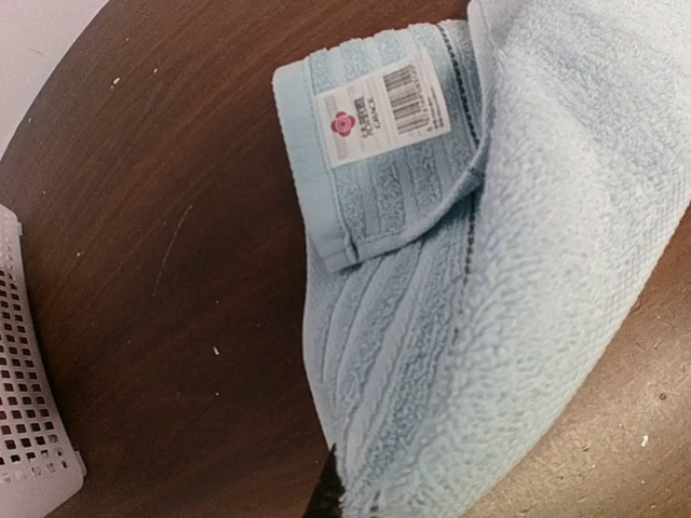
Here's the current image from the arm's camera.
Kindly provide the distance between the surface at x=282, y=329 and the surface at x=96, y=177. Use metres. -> 0.194 m.
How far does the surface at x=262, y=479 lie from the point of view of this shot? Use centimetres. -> 15.1 cm.
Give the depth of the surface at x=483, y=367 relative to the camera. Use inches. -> 2.4 in.
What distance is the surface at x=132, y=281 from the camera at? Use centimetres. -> 18.9 cm.
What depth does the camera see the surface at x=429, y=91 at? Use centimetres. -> 10.2 cm.
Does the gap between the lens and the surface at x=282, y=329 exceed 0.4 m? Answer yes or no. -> No.
